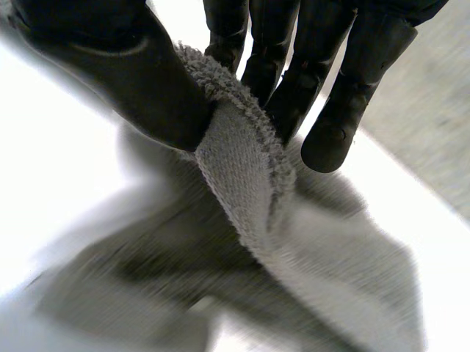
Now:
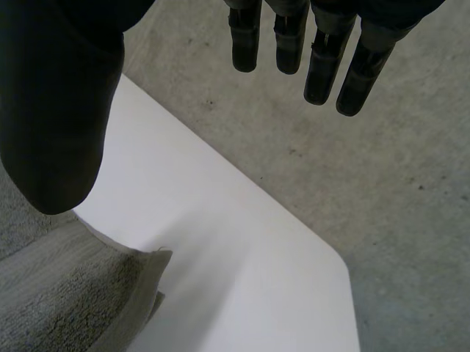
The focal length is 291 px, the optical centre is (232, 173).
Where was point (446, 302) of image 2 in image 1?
out of view
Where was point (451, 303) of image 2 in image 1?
out of view
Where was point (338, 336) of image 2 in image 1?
out of view
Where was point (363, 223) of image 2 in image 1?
out of view
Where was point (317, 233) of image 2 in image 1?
[464, 218]
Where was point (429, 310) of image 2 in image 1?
out of view
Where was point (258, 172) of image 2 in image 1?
[396, 144]
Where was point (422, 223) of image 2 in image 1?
out of view
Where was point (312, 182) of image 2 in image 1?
[467, 158]
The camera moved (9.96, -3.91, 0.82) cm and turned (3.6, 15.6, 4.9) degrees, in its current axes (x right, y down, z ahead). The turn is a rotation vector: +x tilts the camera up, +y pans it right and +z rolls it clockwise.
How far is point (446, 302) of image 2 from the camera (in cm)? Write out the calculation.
In image 1: out of view, so can't triangulate
Depth by eye: about 58.7 cm
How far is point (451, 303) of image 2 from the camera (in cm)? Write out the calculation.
In image 1: out of view, so can't triangulate
Depth by eye: about 58.6 cm
